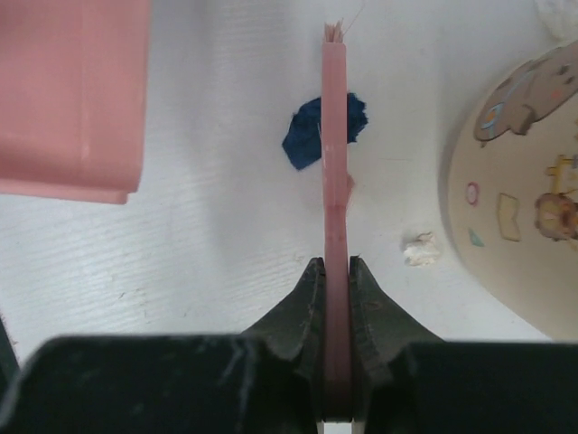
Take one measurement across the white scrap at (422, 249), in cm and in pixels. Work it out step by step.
Actual size ≈ 2.5 cm
Opposite edges: (406, 256), (436, 245)
Size in the image = √((436 - 406)² + (256 - 245)²) = 32 px
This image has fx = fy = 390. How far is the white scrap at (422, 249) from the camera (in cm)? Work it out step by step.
Distance = focal length × actual size / size in the image = 390 × 2.5 / 32 = 30.5 cm
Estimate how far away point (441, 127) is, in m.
0.286
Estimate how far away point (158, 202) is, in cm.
24.9
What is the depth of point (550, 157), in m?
0.169
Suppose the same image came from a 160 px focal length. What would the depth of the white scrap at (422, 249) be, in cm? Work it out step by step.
Distance = focal length × actual size / size in the image = 160 × 2.5 / 32 = 12.5 cm
